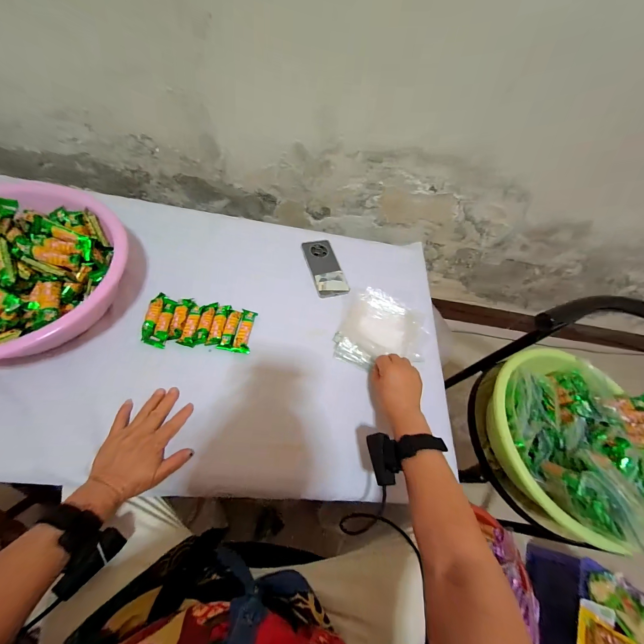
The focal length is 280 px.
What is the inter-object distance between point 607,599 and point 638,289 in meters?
0.957

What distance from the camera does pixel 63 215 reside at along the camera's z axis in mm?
514

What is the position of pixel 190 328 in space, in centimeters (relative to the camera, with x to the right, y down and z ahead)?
(-24.3, 1.1, 51.8)

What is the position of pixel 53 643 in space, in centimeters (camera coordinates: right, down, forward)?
(-31.3, 37.5, 32.5)

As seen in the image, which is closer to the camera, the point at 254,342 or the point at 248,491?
the point at 248,491

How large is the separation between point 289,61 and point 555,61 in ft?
2.214

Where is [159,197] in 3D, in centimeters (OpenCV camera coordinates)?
(-49.0, -37.5, 84.1)

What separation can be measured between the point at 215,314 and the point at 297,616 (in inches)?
18.01

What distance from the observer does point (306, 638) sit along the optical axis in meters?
0.256

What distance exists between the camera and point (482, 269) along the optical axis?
986 millimetres

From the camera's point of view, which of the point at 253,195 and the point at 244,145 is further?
the point at 253,195

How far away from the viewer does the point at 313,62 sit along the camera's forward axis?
59.9 cm

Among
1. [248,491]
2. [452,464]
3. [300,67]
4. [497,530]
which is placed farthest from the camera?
[497,530]

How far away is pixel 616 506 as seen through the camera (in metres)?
0.412

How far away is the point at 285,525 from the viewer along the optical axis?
698 millimetres

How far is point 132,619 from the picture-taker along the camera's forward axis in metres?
0.319

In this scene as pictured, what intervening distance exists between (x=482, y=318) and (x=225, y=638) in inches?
39.50

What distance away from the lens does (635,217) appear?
1.036m

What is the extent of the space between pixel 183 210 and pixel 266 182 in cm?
24.1

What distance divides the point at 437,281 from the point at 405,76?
62.8cm

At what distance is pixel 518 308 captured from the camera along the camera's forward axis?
1155 mm

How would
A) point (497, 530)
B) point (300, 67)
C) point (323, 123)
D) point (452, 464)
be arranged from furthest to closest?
point (497, 530), point (323, 123), point (300, 67), point (452, 464)

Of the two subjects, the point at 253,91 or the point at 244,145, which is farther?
the point at 244,145
